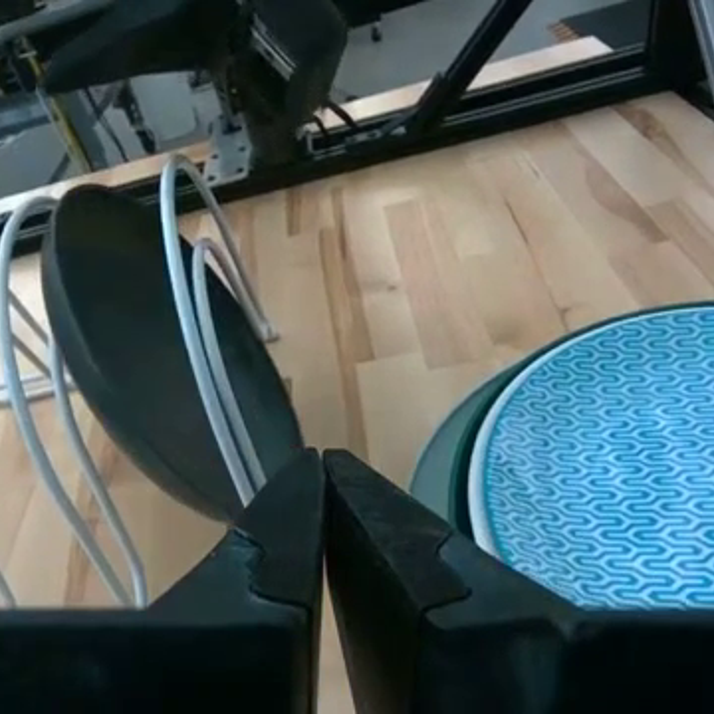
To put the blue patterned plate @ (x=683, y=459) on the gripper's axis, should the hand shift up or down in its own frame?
down
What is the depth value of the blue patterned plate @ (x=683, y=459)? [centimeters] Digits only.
28.1
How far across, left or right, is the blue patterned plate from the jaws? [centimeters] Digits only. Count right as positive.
17.5
